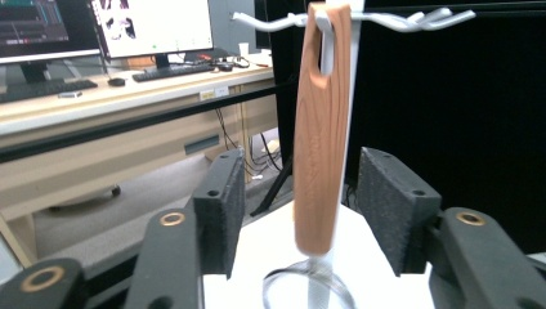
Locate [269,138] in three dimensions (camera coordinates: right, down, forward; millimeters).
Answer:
(-28, -133, 2288)

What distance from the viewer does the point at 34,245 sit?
138.4 centimetres

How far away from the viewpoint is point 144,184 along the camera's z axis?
6.332 ft

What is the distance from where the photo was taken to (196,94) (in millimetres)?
1425

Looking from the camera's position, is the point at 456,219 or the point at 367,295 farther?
the point at 367,295

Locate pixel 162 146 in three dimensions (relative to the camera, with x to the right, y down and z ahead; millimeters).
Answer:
(-572, -45, 1446)

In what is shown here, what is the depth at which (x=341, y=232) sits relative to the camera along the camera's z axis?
1.934 feet

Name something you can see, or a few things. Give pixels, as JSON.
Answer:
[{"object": "long wooden desk", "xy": [97, 121]}, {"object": "wooden handle", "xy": [320, 129]}]

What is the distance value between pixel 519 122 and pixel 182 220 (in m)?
1.14

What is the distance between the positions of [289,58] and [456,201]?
958 mm

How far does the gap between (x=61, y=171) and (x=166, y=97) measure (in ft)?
1.82

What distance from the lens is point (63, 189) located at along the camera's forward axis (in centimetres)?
123.1

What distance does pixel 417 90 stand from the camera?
1.08m

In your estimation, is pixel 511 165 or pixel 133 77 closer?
pixel 511 165

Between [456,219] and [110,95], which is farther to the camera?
[110,95]

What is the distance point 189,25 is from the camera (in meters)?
1.65

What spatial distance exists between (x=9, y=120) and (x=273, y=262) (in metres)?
1.13

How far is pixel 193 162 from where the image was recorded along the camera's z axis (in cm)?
217.7
